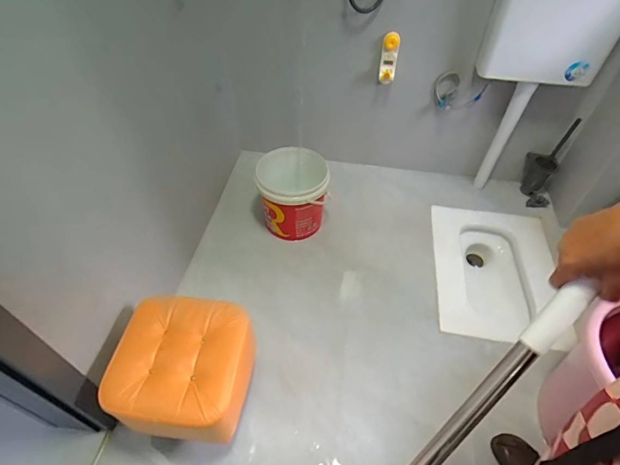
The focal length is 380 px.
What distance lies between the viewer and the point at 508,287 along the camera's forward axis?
5.372ft

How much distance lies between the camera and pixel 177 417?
81.2cm

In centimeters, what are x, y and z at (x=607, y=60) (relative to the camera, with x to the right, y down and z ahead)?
(101.2, -58.7, 130.2)

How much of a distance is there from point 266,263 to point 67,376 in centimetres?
76.5

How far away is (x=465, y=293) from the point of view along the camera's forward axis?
5.305ft

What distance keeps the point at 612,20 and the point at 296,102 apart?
100.2 cm

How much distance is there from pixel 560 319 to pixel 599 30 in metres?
1.209

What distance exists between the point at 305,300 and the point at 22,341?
2.991ft

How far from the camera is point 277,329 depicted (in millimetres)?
1351

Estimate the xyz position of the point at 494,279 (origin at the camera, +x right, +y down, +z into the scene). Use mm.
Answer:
(796, 203, 1645)

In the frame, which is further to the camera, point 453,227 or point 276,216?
point 453,227

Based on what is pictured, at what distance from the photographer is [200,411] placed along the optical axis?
82.9 centimetres

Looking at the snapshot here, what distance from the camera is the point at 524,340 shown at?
0.427 metres

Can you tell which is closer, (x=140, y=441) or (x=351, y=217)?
(x=140, y=441)

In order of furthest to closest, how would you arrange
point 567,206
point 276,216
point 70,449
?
point 567,206, point 276,216, point 70,449

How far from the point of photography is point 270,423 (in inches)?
42.29

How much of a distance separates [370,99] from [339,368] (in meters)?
1.029

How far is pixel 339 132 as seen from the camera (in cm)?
160.1

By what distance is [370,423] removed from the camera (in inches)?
42.77

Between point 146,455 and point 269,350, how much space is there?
445 mm

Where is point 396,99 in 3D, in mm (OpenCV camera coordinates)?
(364, -556, 1603)

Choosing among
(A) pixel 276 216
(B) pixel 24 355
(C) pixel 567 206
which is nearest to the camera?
(B) pixel 24 355

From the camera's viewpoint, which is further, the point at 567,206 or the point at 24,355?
the point at 567,206
